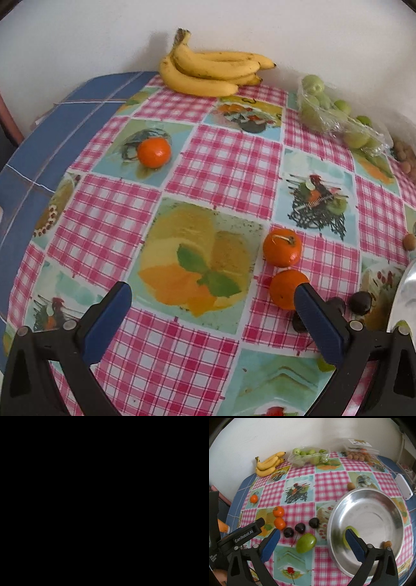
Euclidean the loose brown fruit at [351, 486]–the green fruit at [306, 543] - 0.197 m
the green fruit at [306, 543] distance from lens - 0.157 m
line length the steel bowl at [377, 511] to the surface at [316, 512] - 0.185 m
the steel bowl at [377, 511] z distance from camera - 0.175 m
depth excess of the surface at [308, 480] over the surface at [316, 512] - 0.062 m
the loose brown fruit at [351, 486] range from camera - 0.212 m
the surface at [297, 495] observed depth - 0.263 m
